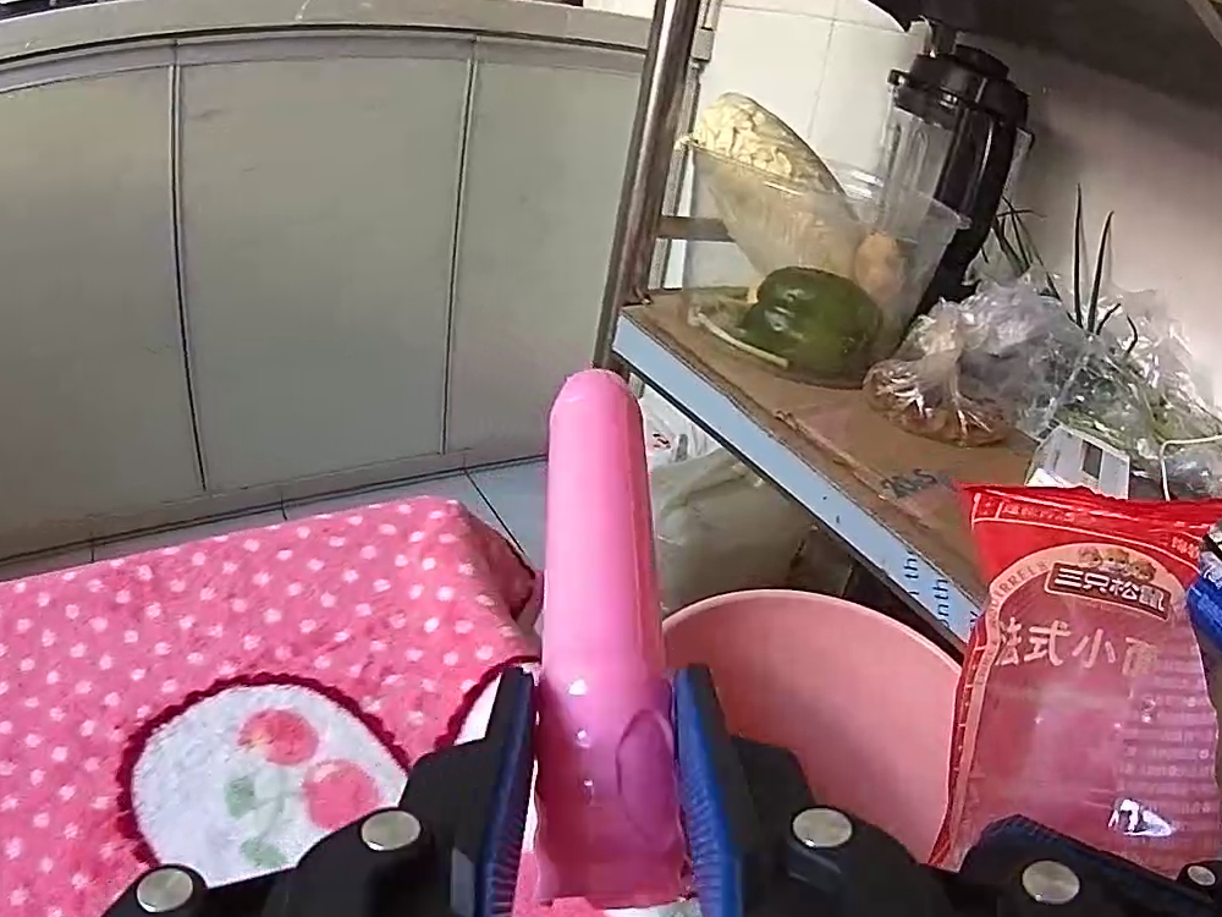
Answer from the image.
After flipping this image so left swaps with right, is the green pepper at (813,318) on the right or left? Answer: left
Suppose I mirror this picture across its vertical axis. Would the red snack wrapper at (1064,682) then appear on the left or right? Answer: left
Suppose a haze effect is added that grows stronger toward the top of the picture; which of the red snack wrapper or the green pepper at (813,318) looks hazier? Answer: the green pepper
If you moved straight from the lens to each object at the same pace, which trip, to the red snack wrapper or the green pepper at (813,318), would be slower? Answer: the green pepper
